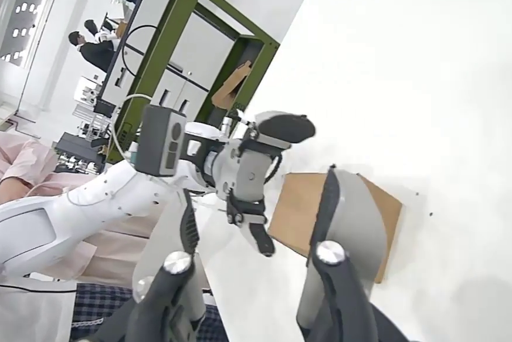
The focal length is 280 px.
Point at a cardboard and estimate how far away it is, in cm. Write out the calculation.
Position in the image: (223, 98)
Edges: (219, 107), (240, 65)
Apparent span = √((240 − 219)² + (107 − 65)²) = 47 px
True span ≈ 18.7 cm
Distance from the camera = focal length × true span ÷ apparent span = 280 × 18.7 ÷ 47 = 111.4 cm
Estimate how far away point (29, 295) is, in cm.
62.0
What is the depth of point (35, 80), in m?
5.07
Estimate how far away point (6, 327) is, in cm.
56.3
